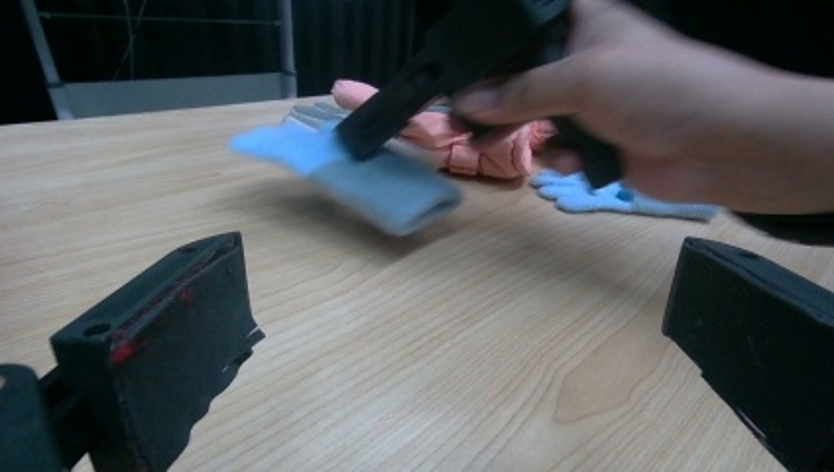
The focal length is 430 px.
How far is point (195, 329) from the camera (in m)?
0.072
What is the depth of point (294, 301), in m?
0.201
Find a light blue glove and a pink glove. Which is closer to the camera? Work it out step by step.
Light blue glove: at (394, 191), depth: about 23.7 cm
Pink glove: at (433, 132), depth: about 33.2 cm
Depths: 23.7 < 33.2
Closer: light blue glove
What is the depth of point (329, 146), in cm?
25.0
